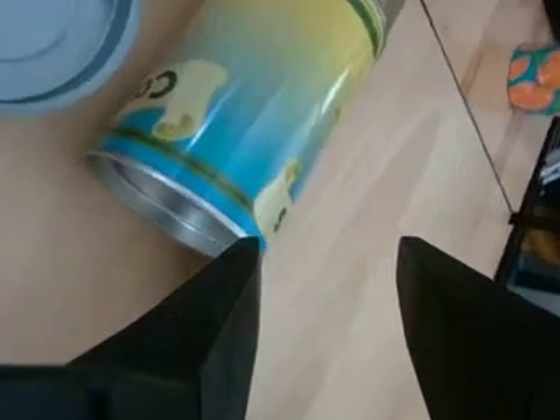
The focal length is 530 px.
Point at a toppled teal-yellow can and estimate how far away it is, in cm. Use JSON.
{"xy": [240, 95], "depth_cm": 15.8}
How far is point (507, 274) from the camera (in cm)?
49.6
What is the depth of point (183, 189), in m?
0.15
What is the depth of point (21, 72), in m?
0.12
